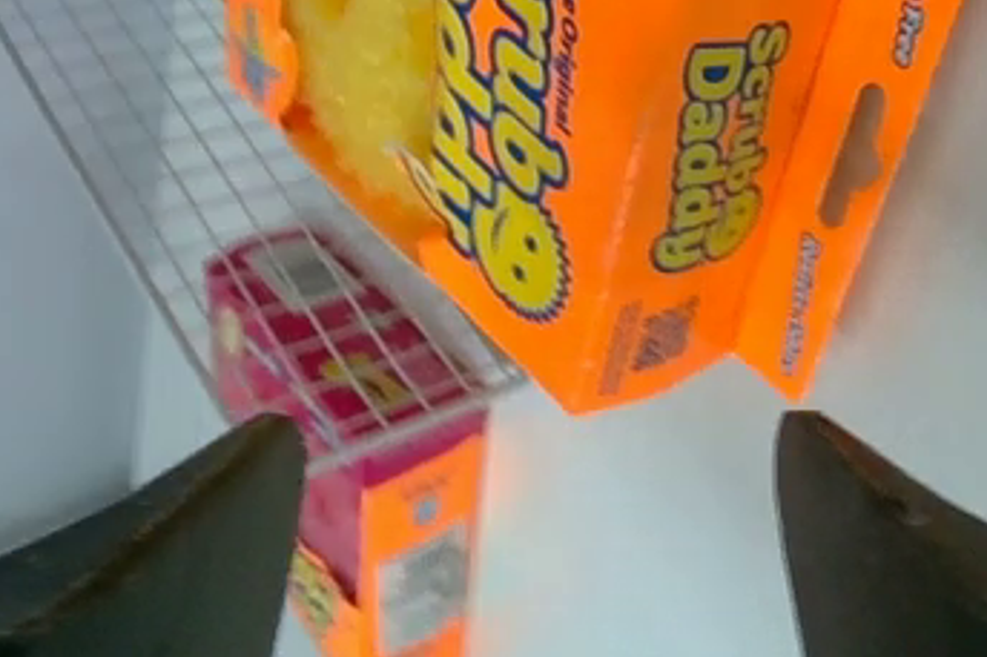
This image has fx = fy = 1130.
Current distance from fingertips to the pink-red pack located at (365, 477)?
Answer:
17.5 cm.
